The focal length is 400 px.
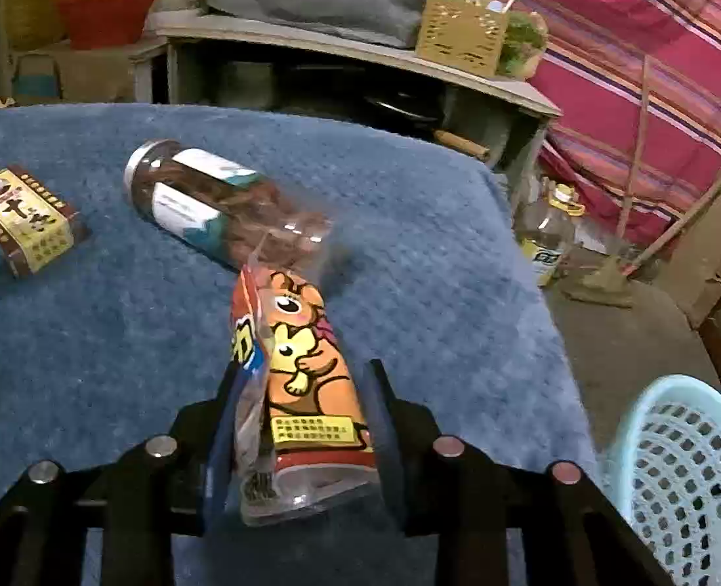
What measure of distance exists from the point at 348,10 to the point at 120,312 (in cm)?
69.5

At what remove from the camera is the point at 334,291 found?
23.3 centimetres

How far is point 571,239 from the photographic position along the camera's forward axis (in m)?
1.045

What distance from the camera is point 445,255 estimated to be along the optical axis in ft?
0.903

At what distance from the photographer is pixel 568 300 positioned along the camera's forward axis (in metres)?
1.133

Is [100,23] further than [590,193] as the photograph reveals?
No

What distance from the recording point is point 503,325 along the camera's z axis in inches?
9.33

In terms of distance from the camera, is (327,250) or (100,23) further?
(100,23)

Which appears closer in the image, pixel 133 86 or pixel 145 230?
pixel 145 230

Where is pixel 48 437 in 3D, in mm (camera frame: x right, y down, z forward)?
(-133, 68, 130)

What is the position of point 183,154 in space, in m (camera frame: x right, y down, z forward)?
(-0.106, -0.084, 0.218)

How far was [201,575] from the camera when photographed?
113 millimetres

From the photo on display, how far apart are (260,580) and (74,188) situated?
0.297 meters

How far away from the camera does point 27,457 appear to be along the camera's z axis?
4.69 inches

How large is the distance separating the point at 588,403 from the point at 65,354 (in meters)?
1.046

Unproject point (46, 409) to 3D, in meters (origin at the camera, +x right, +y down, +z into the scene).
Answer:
(-0.141, 0.057, 0.138)

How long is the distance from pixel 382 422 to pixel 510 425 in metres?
0.124

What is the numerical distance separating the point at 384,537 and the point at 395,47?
770mm

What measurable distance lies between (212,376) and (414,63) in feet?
2.042

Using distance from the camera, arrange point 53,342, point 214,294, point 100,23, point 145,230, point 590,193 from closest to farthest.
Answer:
point 53,342 < point 214,294 < point 145,230 < point 100,23 < point 590,193

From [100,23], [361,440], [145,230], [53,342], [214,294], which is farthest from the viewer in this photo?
[100,23]

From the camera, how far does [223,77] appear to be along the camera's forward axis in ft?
2.373

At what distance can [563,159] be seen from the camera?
1.085 meters
